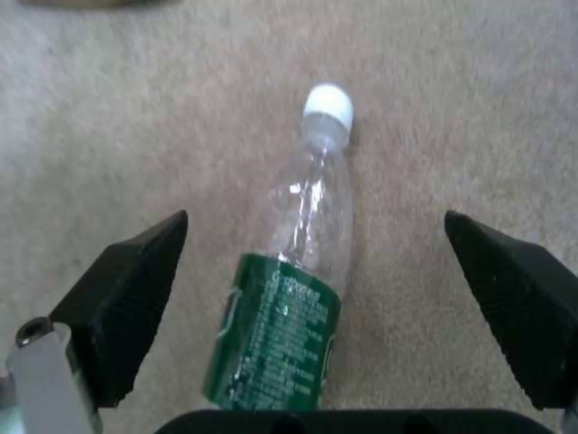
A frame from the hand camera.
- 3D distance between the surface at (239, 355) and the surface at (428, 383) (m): 0.111
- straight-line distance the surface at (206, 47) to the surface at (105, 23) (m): 0.116
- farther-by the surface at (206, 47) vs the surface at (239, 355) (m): 0.125
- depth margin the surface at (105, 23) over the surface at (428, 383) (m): 0.121
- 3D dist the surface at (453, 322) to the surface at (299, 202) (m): 0.107
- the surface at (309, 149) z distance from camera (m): 0.185
